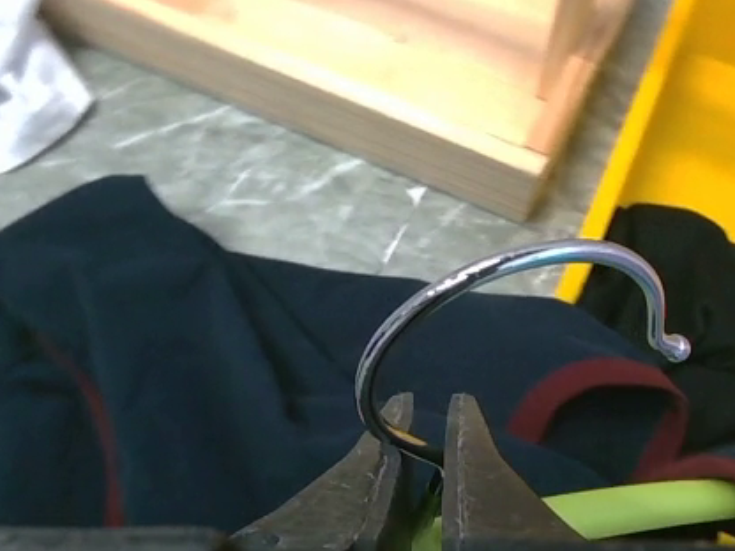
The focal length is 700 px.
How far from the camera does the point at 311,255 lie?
430 millimetres

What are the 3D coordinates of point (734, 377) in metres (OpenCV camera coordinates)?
(0.183, 0.050, 0.325)

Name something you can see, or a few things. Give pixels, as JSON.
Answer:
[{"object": "green bar", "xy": [654, 500]}]

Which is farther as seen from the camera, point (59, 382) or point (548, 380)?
point (59, 382)

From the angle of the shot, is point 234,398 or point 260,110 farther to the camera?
point 260,110

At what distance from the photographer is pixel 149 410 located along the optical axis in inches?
13.26

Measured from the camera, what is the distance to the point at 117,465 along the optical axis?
33.4 centimetres

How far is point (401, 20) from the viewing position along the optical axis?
51.3cm

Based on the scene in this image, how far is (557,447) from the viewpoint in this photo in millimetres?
291

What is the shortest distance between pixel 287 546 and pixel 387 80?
0.447 meters

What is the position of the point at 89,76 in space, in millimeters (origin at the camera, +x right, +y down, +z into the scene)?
(-185, -133, 502)

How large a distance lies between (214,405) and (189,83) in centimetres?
24.5

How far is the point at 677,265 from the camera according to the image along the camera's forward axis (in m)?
0.367

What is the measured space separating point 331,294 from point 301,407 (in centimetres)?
7.3

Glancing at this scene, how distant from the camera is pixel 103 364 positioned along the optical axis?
34.4cm

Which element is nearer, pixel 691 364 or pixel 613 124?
pixel 691 364

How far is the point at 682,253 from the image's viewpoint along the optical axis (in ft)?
1.224

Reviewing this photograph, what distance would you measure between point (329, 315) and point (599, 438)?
0.156 metres
